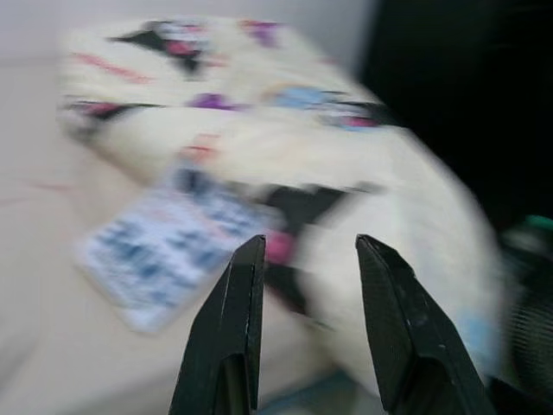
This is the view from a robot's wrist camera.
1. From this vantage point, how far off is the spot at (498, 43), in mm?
836 mm
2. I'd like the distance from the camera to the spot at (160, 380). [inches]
15.2 in
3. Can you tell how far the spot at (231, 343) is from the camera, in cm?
6.8 cm
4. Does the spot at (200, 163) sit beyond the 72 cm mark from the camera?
no
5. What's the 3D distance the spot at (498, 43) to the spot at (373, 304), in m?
0.985 m
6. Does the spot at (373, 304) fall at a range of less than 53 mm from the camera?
no
